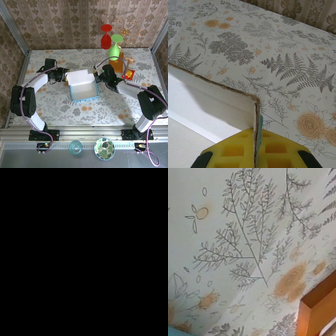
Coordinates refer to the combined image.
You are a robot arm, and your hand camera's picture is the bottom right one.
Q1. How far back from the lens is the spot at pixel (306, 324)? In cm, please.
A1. 45.0cm, roughly.

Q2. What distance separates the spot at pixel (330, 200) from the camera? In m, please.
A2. That's 0.308m.

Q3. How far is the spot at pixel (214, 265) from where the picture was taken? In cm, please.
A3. Its depth is about 24.3cm.

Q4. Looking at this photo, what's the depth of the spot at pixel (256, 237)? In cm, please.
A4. I'd say 25.8cm.

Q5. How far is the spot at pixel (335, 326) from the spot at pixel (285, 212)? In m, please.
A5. Just about 0.354m.

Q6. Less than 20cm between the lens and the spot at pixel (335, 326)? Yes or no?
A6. no

